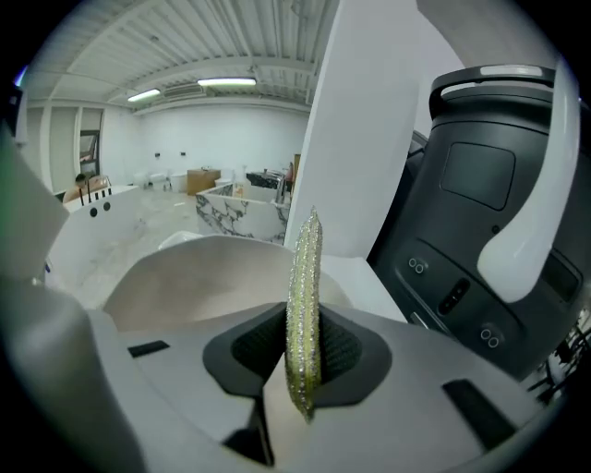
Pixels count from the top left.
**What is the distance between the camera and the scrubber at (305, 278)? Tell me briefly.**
I'd say 8.7 cm.

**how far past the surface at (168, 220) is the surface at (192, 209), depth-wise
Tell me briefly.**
53.9 cm.

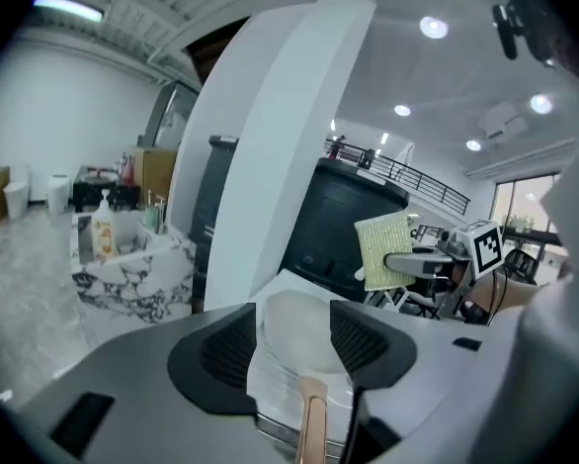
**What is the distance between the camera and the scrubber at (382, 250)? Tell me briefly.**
I'd say 21.6 cm.

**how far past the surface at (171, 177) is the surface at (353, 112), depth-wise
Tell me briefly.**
357.9 cm.

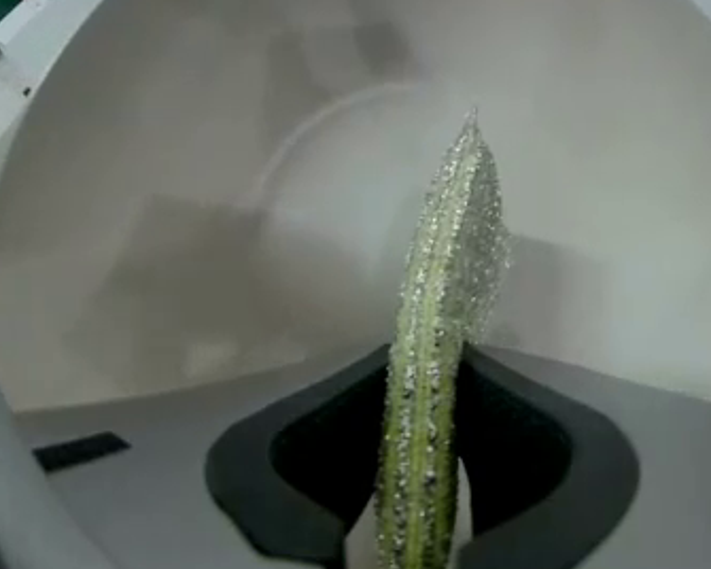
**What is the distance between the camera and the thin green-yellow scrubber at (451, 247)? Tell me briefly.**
I'd say 9.0 cm.

